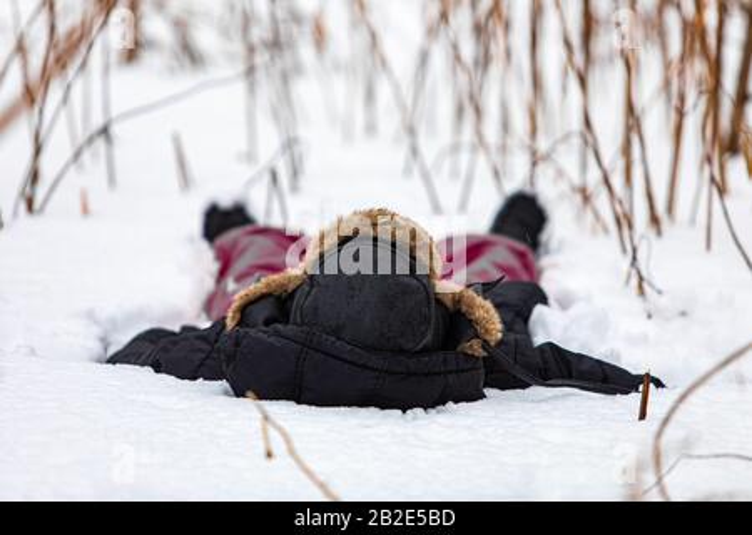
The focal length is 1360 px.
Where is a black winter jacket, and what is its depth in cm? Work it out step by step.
Position in the image: (365, 368)
Endpoints: (109, 358), (660, 383)
Size in the image = sqrt((660 - 109)^2 + (383 - 358)^2) = 552 px
Physical size: about 76.6 cm
Distance = focal length * physical size / size in the image = 1360 * 76.6 / 552 = 188.7 cm
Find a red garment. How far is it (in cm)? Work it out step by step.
Position in the image: (289, 251)
Endpoints: (219, 261), (533, 258)
Size in the image = sqrt((533 - 219)^2 + (261 - 258)^2) = 314 px
Physical size: about 59.9 cm
Distance = focal length * physical size / size in the image = 1360 * 59.9 / 314 = 259.4 cm
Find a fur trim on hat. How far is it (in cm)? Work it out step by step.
Position in the image: (396, 234)
Endpoints: (236, 295), (497, 311)
Size in the image = sqrt((497 - 236)^2 + (311 - 295)^2) = 261 px
Physical size: about 37.1 cm
Distance = focal length * physical size / size in the image = 1360 * 37.1 / 261 = 193.3 cm
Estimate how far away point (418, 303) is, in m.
1.86
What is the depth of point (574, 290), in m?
2.39
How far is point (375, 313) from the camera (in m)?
1.85
